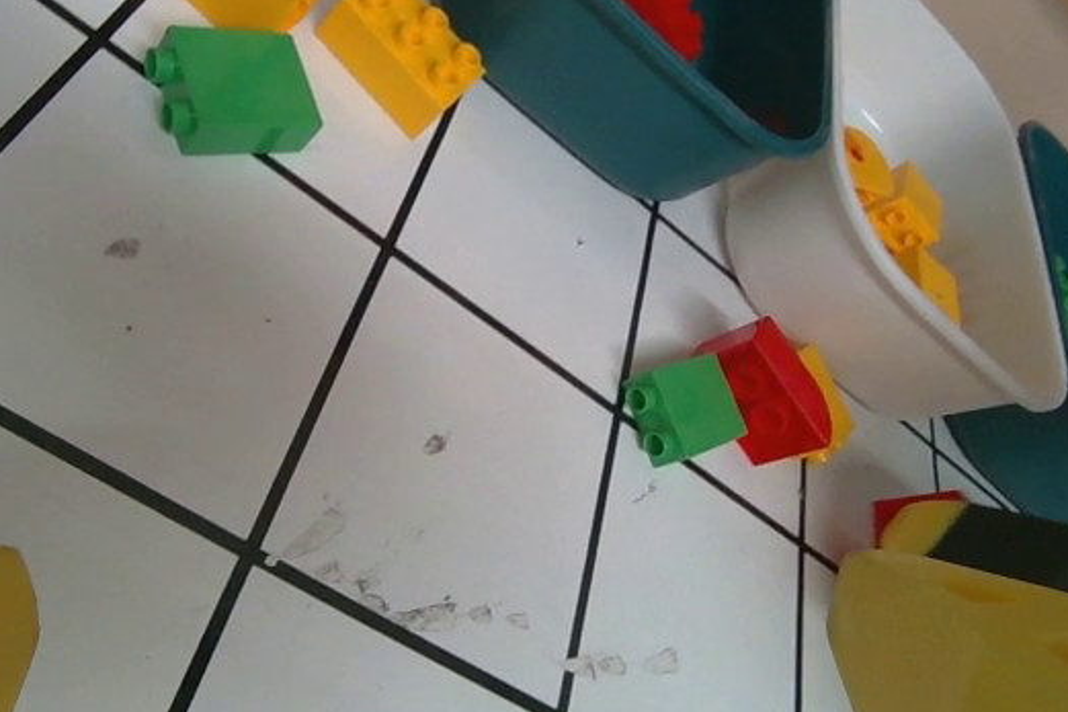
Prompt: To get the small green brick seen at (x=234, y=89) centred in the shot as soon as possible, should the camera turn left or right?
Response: Left

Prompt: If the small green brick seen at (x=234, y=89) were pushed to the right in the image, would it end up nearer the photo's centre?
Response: Yes

